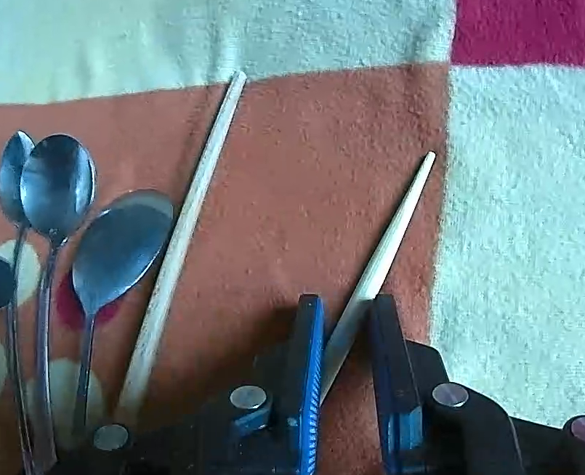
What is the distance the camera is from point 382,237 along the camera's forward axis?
13.4 cm

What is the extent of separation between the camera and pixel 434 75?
0.471ft

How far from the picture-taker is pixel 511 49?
13.7cm

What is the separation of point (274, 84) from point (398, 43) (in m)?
0.049

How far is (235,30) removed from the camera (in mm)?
169

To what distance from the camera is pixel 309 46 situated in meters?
0.160

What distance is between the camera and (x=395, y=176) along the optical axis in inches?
5.54

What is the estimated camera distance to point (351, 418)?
0.116 metres

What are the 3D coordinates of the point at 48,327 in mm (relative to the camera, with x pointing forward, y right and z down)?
(149, -92, 35)

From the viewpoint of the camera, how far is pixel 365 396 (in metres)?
0.118

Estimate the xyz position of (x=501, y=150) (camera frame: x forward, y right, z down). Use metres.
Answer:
(0.133, 0.068, -0.028)

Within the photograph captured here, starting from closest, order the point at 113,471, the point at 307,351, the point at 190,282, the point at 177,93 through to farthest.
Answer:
the point at 113,471 → the point at 307,351 → the point at 190,282 → the point at 177,93

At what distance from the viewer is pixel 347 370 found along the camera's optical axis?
121mm

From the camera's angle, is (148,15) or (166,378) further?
(148,15)

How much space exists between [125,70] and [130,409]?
145mm

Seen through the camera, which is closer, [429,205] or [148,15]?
[429,205]

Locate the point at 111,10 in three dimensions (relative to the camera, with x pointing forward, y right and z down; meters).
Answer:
(0.186, -0.091, -0.108)

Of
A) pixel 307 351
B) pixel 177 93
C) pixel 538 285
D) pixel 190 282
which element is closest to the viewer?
pixel 307 351

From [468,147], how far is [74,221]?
5.84 inches

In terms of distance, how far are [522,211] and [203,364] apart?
0.357 ft

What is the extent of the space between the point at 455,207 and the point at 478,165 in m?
0.017
